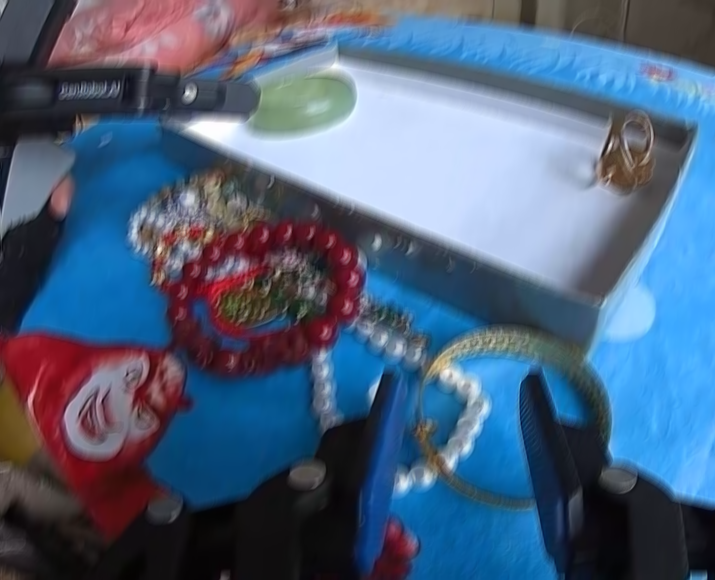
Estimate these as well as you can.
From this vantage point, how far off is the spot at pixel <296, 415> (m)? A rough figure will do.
0.15 m
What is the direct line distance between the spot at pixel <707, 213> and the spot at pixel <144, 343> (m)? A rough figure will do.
0.28 m
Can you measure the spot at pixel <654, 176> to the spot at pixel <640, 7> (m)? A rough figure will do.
1.03 m
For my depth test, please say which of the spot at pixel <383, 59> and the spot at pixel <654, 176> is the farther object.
the spot at pixel <383, 59>
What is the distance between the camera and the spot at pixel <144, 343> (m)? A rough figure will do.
0.19 m
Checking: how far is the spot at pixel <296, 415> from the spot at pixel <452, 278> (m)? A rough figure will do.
0.07 m
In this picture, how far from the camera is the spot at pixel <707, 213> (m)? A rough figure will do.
0.20 m
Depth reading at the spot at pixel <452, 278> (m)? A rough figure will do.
0.16 m
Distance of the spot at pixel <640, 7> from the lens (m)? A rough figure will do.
0.85 m
